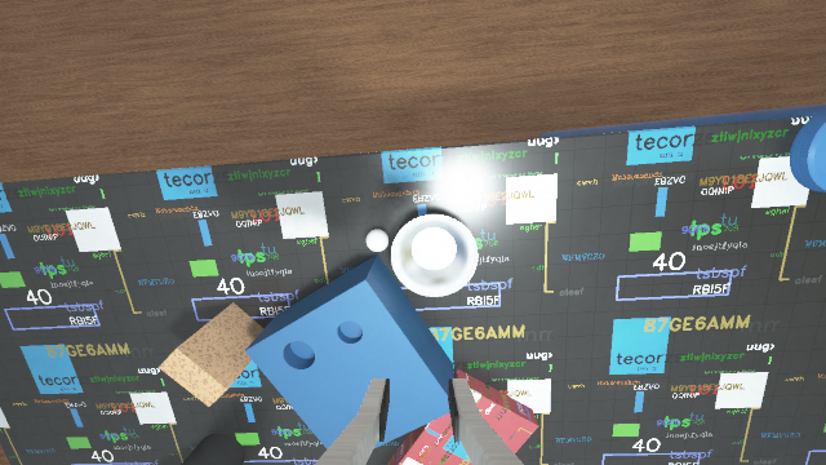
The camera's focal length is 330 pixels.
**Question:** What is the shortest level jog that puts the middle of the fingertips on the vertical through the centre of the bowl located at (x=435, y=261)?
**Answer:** Approximately 1.7 cm

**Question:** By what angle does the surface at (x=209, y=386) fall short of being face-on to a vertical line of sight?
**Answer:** Approximately 1°

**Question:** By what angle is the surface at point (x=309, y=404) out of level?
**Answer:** Approximately 0°

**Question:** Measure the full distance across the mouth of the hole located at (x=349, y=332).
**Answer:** Approximately 2.6 cm

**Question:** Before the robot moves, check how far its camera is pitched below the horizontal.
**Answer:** Approximately 75°

